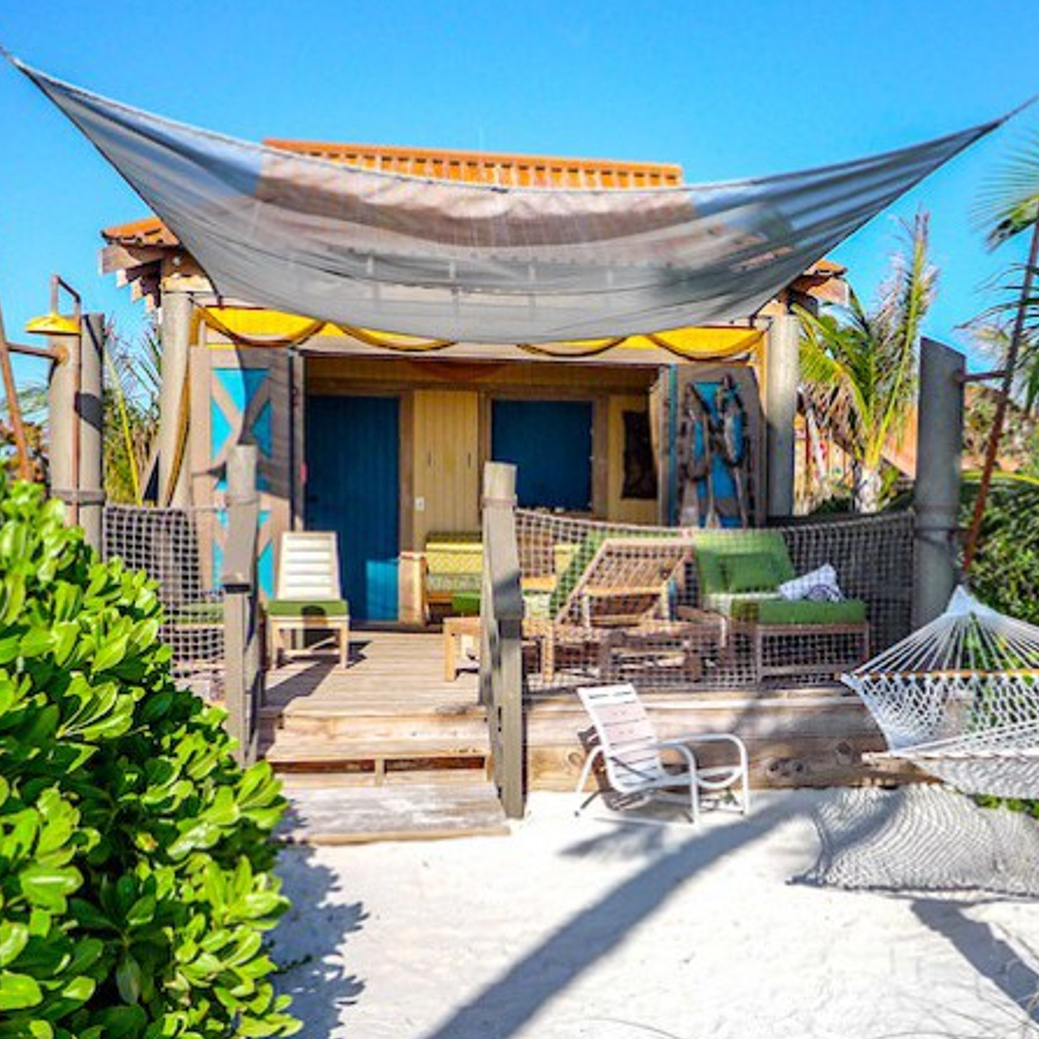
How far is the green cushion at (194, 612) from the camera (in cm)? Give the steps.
Endpoints: (164, 615), (223, 611)
Actual size ≈ 30.2 cm
Size in the image = √((223 - 164)² + (615 - 611)²) = 59 px
Focal length ≈ 1150 px
Distance from the camera = focal length · actual size / size in the image = 1150 · 30.2 / 59 = 588.6 cm
